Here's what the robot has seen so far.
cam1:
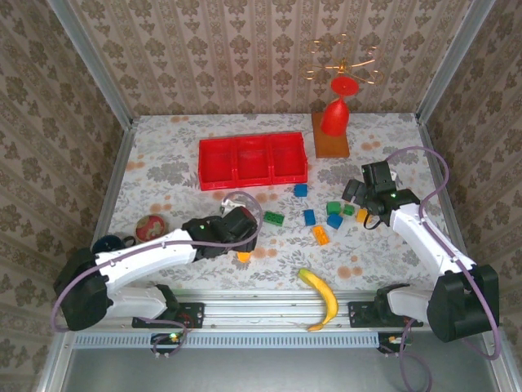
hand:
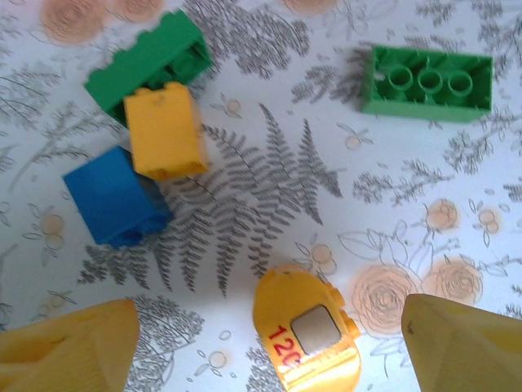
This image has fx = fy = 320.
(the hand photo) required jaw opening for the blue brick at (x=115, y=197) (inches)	1.5
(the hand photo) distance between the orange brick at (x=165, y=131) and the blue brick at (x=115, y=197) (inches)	1.6
